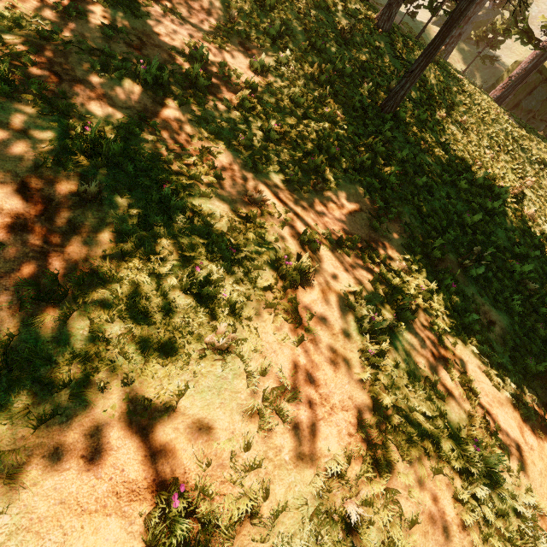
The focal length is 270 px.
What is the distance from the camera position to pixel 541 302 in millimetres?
8867

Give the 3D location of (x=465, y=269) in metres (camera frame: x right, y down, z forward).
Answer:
(5.82, -0.12, 8.30)

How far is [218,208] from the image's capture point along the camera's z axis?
17.3 ft

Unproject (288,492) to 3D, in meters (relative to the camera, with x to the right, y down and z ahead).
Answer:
(0.17, 2.48, 3.10)

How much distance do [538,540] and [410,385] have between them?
8.80ft

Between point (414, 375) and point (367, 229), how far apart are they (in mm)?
3867

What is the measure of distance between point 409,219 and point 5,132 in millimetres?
9287

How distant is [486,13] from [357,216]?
40.5 metres

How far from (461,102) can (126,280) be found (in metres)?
17.8

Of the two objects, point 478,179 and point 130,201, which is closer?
point 130,201

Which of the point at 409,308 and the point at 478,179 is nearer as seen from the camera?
the point at 409,308

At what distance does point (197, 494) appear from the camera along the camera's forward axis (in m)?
2.60

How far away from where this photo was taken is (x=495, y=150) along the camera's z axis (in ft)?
42.5

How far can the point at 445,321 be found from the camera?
20.6ft

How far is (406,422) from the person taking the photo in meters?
4.21

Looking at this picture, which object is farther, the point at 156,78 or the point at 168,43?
the point at 168,43

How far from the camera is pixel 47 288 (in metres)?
3.16

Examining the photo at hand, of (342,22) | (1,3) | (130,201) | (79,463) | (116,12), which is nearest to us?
(79,463)

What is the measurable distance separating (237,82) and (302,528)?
10.1 metres

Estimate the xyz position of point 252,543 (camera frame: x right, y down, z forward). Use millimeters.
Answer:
(-209, 2688, 2727)

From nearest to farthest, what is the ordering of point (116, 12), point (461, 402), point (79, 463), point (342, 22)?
point (79, 463), point (461, 402), point (116, 12), point (342, 22)

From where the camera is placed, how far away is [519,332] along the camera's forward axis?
767cm

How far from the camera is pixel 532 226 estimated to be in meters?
10.7
